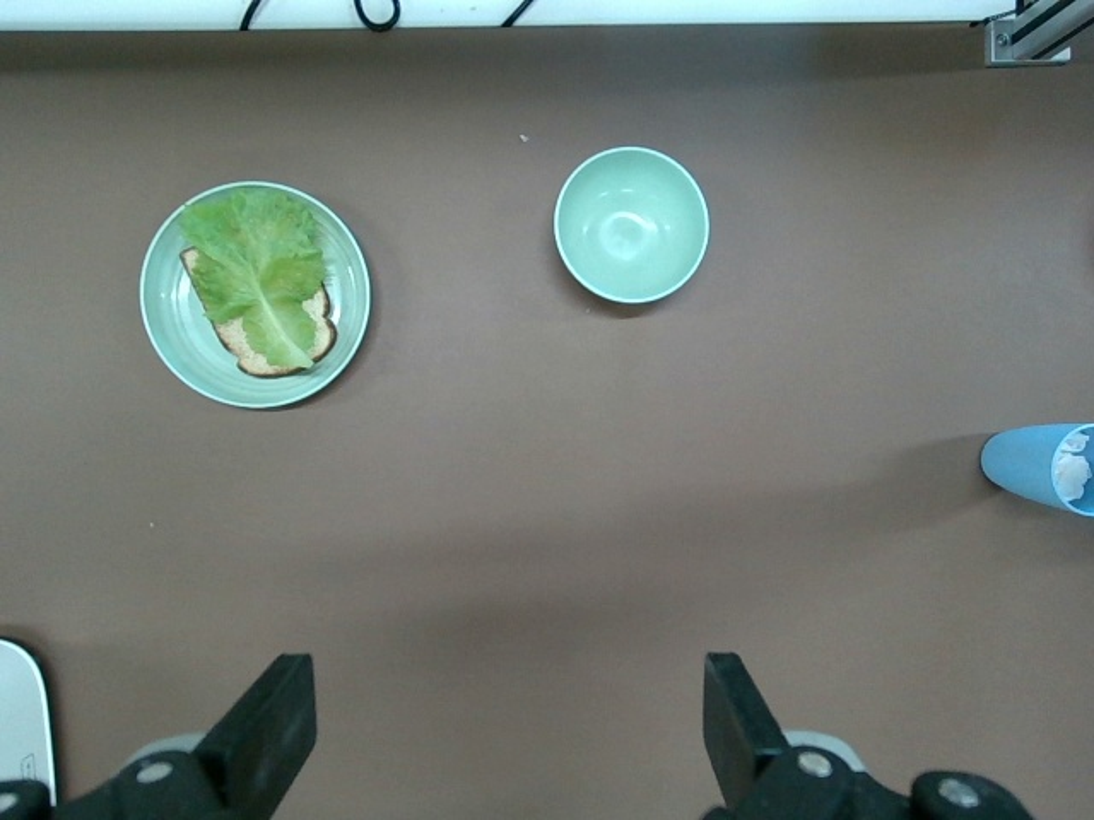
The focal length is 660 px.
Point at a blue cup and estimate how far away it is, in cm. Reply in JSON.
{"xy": [1016, 456], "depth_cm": 60.4}
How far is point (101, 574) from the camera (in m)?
0.604
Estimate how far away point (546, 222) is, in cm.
61.9
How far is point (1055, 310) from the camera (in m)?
0.651
